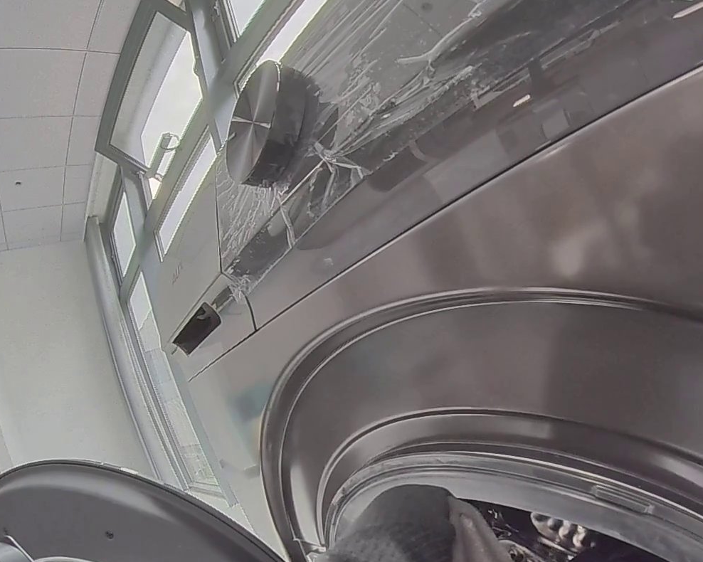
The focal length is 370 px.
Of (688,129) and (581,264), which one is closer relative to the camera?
(688,129)

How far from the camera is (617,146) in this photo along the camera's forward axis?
0.070m

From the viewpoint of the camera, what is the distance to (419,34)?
0.098 m

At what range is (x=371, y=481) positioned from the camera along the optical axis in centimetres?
17.7

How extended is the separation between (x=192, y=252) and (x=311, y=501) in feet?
0.638

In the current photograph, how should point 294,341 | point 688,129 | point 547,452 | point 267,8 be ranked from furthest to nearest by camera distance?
point 267,8
point 294,341
point 547,452
point 688,129

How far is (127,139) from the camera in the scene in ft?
7.357

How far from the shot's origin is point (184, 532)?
0.853 feet

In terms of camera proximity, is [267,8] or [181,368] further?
[267,8]

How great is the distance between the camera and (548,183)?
0.275 feet

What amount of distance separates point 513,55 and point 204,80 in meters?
1.749

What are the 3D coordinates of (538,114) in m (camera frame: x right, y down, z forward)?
(0.046, -0.043, 0.082)

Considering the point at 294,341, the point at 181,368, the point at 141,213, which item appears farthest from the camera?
the point at 141,213

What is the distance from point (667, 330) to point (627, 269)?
0.027 meters

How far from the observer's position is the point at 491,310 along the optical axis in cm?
11.9

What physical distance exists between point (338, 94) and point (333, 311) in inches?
3.36

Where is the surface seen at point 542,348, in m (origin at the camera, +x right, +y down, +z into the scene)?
(0.061, 0.022, 0.107)

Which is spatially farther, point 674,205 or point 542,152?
point 542,152

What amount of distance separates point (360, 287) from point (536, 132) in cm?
8.3

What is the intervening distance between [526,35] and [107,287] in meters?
3.559

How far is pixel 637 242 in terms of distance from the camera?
71 mm

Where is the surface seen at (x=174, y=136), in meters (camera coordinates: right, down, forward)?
(-0.958, -0.768, 1.868)

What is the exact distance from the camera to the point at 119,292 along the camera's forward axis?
9.688 feet
